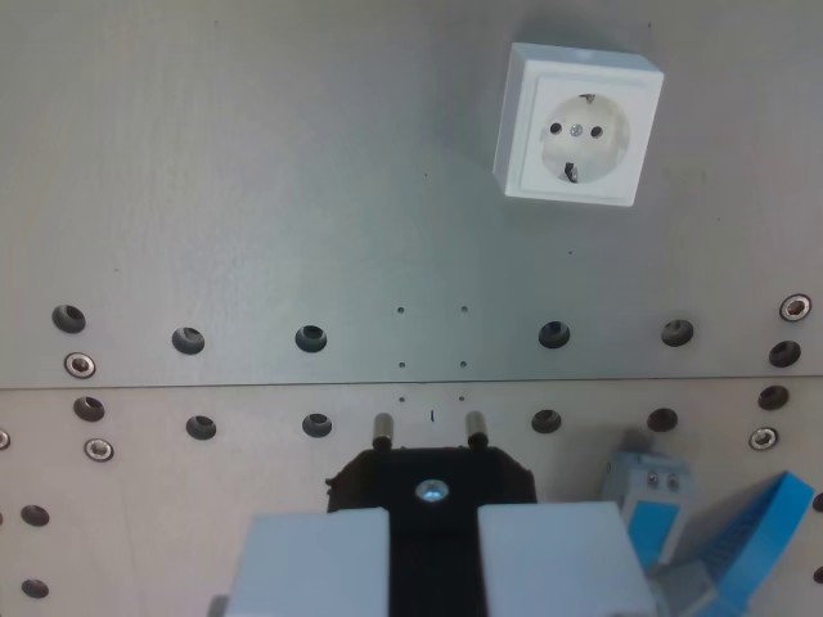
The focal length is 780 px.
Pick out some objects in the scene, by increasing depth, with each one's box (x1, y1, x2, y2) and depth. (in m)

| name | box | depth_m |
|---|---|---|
| white power socket | [494, 44, 664, 206] | 0.358 |
| blue plastic part | [629, 501, 679, 571] | 0.462 |
| blue plastic part | [698, 473, 814, 617] | 0.494 |

